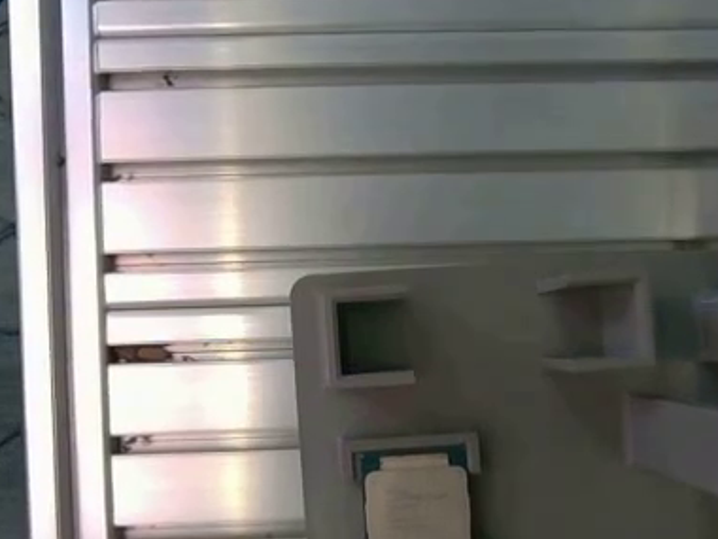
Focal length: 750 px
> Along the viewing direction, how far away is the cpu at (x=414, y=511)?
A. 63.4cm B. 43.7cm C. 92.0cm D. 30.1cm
D.
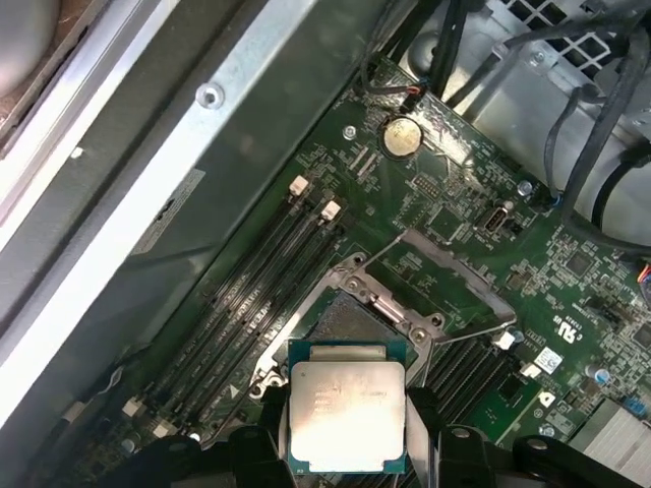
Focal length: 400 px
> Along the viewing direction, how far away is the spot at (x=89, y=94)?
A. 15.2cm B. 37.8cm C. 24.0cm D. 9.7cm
C.
